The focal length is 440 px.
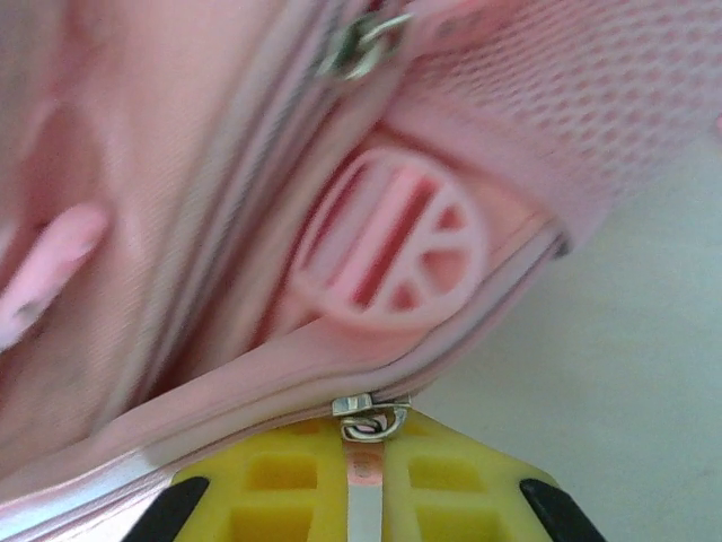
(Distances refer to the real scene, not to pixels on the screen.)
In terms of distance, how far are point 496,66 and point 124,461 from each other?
0.313 ft

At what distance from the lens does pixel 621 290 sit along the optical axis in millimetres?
121

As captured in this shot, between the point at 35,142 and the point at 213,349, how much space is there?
0.054 metres

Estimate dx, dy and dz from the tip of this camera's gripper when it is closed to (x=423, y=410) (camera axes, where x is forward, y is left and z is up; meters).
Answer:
(0.040, -0.018, -0.009)

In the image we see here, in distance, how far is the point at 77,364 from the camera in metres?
0.082

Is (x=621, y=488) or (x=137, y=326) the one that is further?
(x=621, y=488)

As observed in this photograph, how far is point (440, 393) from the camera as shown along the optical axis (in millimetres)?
133

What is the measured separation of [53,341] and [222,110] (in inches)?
2.16

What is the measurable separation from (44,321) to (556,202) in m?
0.096

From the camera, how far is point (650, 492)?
0.117 meters

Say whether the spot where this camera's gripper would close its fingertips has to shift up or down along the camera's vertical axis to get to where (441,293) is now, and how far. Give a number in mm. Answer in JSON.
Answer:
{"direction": "up", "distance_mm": 30}

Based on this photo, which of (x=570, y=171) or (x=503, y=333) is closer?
(x=570, y=171)

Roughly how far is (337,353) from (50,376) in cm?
5.6

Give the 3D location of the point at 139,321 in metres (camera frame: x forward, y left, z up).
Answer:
(0.080, 0.040, -0.009)

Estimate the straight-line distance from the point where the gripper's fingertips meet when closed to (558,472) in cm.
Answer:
6.6

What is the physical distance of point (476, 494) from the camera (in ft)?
0.197

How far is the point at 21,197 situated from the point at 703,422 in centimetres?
16.7

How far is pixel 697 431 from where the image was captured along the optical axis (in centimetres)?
11.4

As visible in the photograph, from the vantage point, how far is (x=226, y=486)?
62mm

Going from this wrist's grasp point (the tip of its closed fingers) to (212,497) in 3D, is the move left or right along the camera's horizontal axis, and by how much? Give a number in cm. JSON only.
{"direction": "left", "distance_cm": 2.1}

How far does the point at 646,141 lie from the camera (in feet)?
0.237

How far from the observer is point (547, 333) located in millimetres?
126

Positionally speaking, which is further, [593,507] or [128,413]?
[593,507]

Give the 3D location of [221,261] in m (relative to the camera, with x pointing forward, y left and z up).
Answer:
(0.084, 0.026, 0.002)

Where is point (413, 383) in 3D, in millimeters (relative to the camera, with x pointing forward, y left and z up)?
(76, -9, -19)
